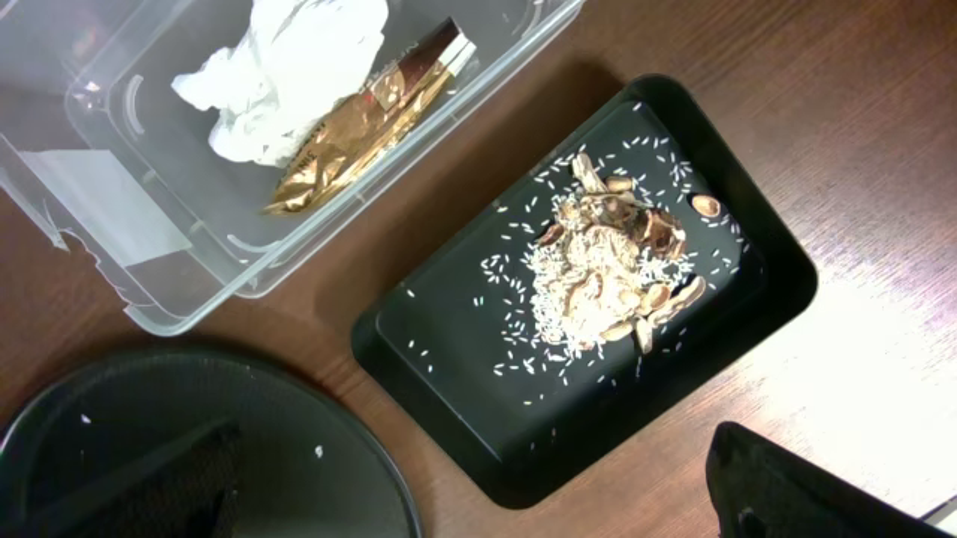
Input: Suppose you drive the end effector forward by 10 cm. Would you still come up short of the black tray near x=524, y=426?
Output: Yes
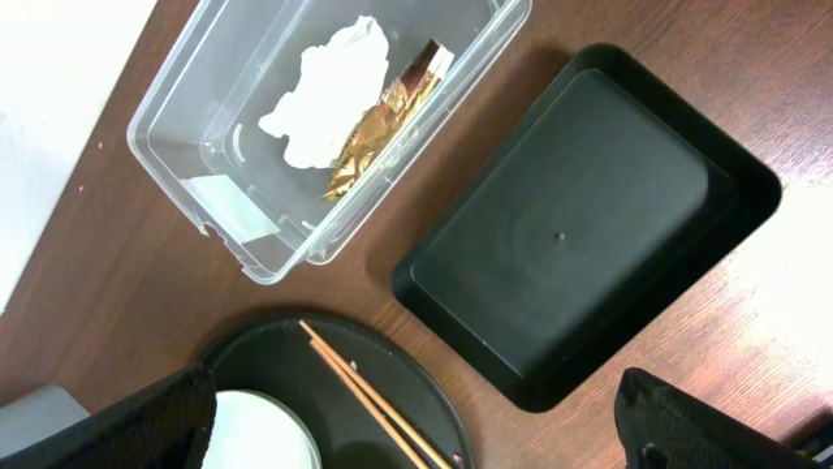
Input: Suppose you drive the end effector forward by 20 cm. Would you still come up short of the brown sachet?
Output: Yes
